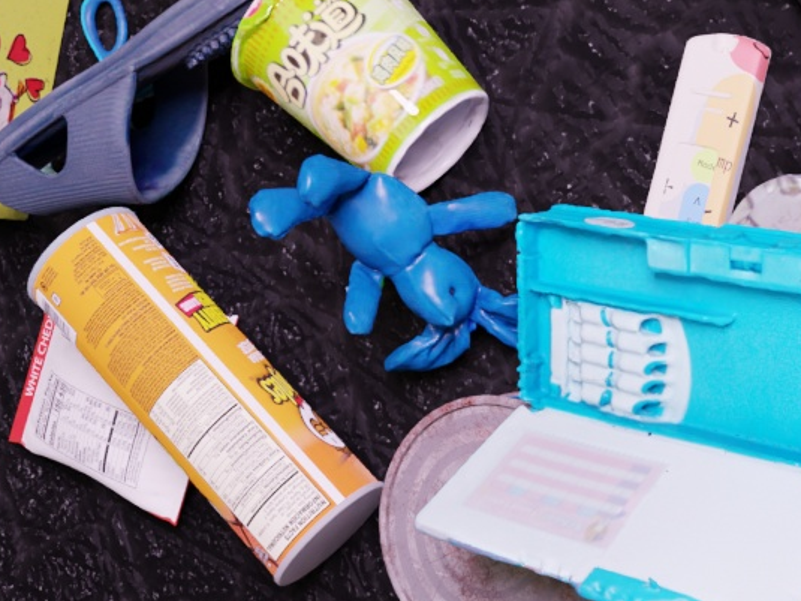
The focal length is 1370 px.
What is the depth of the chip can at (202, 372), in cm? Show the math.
Opposite edges: (69, 227), (342, 545)
True span parallel to the image plane ≈ 22.7 cm
Span in the image = √((342 − 69)² + (545 − 227)²) = 419 px
Distance = focal length × true span ÷ span in the image = 1370 × 22.7 ÷ 419 = 74.2 cm
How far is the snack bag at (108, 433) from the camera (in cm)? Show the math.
Opposite edges: (31, 357), (175, 523)
True span parallel to the image plane ≈ 13.3 cm
Span in the image = √((175 − 31)² + (523 − 357)²) = 220 px
Distance = focal length × true span ÷ span in the image = 1370 × 13.3 ÷ 220 = 82.8 cm
